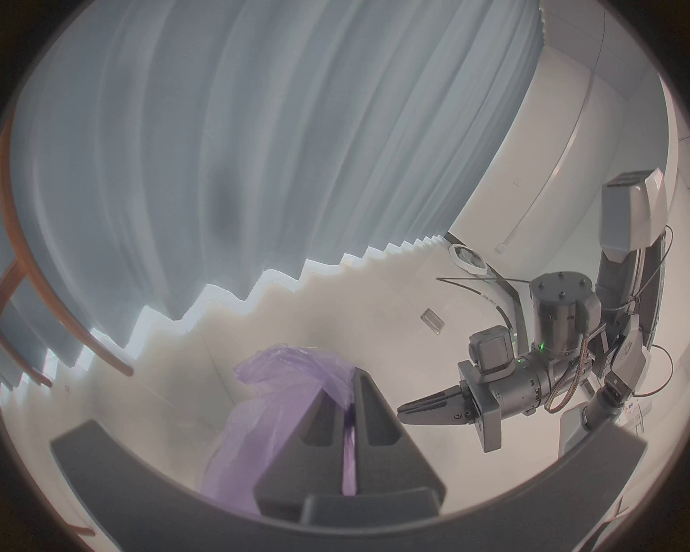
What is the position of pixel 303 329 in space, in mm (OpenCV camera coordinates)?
(-133, 168, 578)

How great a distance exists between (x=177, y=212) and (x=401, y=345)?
77.8 cm

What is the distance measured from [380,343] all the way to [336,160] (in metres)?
0.595

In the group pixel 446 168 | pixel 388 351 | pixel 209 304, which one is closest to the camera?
pixel 209 304

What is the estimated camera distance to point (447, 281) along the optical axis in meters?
1.198

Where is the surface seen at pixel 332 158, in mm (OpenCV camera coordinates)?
(-31, -299, 421)

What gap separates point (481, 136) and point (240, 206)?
1.414 m

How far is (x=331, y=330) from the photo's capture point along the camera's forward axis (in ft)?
2.008

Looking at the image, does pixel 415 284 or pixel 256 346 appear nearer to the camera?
pixel 256 346

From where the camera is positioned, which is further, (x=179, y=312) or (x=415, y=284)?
(x=415, y=284)

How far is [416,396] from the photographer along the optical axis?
20.79 inches

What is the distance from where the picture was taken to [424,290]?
3.279 feet

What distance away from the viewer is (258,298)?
1.952 feet

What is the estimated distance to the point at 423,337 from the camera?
0.736 metres

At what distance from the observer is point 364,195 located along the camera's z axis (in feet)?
2.015

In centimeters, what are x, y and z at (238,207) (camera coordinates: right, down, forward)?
(-22.1, -14.5, 34.2)

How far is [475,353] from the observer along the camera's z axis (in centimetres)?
14.7

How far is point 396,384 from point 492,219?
189.7 centimetres

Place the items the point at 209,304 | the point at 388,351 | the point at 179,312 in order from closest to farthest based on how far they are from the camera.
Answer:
the point at 179,312
the point at 209,304
the point at 388,351

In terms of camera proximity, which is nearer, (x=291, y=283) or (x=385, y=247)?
(x=291, y=283)

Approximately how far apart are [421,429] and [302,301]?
1.902 ft

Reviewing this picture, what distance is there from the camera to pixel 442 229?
167.3 centimetres

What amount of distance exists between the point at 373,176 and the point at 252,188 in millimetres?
405
